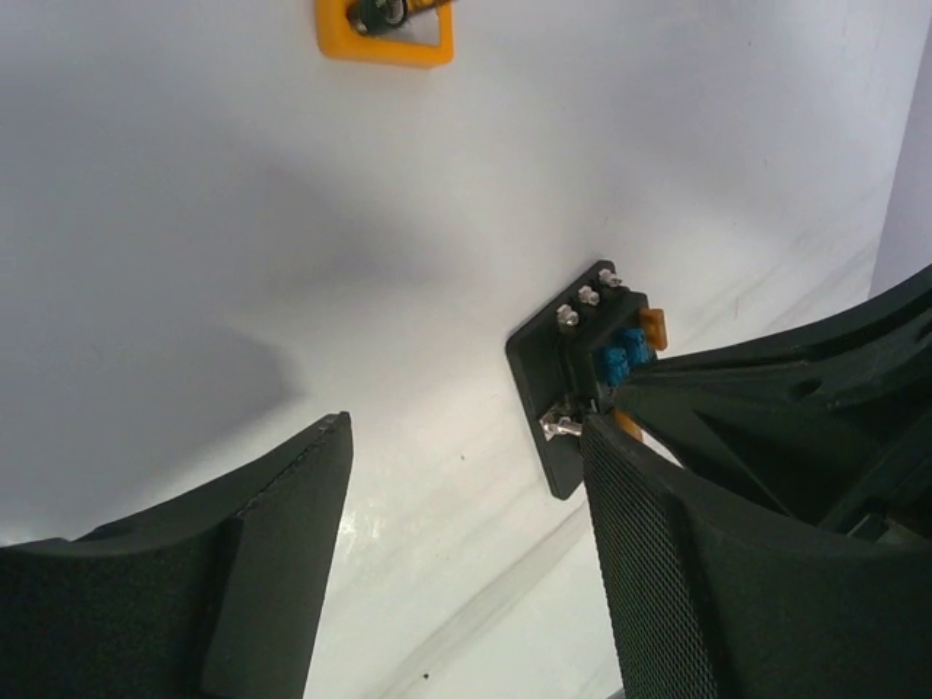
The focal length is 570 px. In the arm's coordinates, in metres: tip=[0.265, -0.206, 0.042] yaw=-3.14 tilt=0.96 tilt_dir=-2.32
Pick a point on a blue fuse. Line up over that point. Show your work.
Blue fuse: at (632, 338)
Spot straight below the gripper: (364, 391)
Error right in the image ≈ 0.112 m
Error up in the image ≈ 0.004 m
Image right, in the arm's axes = (cos(yaw), sin(yaw)) = (cos(-3.14), sin(-3.14)) = (-1.000, -0.002)
Image up, in the arm's axes = (-sin(yaw), cos(yaw)) = (0.002, -1.000)
Move = error right * image right + error up * image up = 0.112 * (-1.000, -0.002) + 0.004 * (0.002, -1.000) = (-0.112, -0.004) m
New position = tip + move = (0.265, -0.206) + (-0.112, -0.004) = (0.153, -0.210) m
Length of the move = sqrt((-0.112)^2 + (-0.004)^2) = 0.112 m
Lined up to begin with (within 0.02 m)? 0.112 >= 0.02, so no
